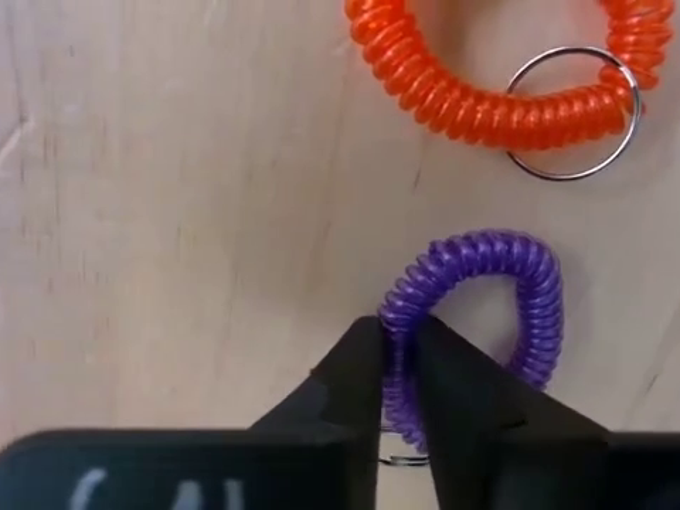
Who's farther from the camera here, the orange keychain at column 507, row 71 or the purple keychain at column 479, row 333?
the purple keychain

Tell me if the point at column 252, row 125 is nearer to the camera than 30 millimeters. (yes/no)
no

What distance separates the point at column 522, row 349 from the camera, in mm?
88 millimeters

